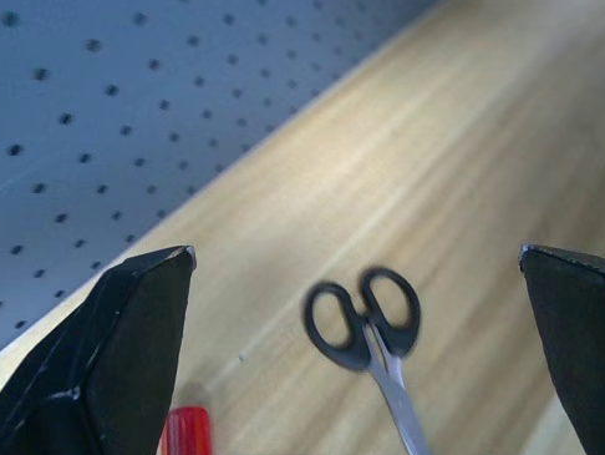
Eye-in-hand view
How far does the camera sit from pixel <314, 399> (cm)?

Its depth is about 22.5 cm.

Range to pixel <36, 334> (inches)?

That's 10.1 in.

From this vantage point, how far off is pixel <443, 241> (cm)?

Maybe 26.4 cm.

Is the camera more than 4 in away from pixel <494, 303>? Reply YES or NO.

YES.

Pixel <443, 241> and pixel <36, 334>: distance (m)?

It's about 0.219 m.

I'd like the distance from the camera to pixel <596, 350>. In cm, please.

The depth is 7.7 cm.

